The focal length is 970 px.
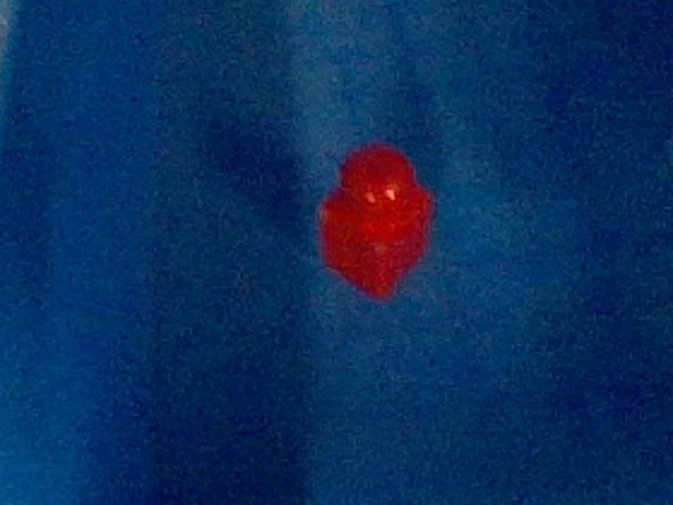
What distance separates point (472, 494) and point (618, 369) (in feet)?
0.246

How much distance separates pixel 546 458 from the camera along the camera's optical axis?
346mm

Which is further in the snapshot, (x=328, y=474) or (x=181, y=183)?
(x=181, y=183)

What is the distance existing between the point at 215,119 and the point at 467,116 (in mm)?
114

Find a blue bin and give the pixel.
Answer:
[94,263]

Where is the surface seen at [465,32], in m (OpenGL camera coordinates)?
(0.061, 0.106, -0.477)

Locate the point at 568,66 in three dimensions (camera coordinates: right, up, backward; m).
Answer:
(0.106, 0.086, -0.461)

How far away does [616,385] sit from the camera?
0.362m

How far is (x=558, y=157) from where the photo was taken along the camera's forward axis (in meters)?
0.429

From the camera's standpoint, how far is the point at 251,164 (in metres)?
0.429

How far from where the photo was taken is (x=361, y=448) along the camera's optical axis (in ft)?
1.144

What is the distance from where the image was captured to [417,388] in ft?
1.194

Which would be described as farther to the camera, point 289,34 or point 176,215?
point 289,34

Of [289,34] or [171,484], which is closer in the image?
[171,484]

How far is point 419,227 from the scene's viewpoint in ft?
1.225

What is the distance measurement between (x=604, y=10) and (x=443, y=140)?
0.374 ft

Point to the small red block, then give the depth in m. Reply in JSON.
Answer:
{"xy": [373, 217], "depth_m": 0.357}

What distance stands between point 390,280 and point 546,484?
0.095 metres

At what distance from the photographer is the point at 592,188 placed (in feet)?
1.372
